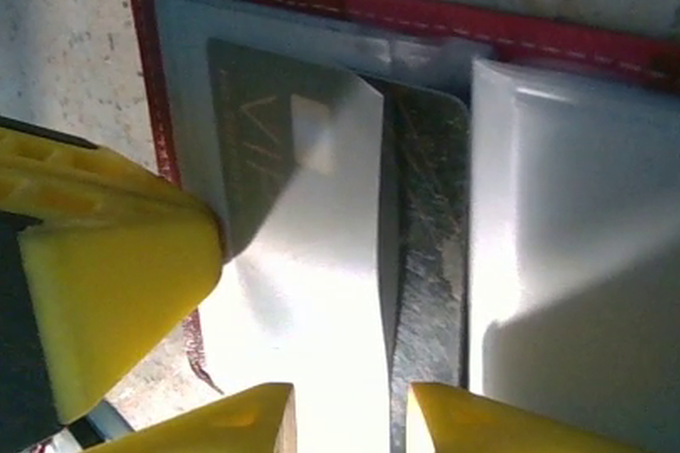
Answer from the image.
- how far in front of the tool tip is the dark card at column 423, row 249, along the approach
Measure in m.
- 0.010 metres
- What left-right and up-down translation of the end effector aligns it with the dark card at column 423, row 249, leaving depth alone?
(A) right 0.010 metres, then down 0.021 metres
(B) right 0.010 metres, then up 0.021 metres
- (B)
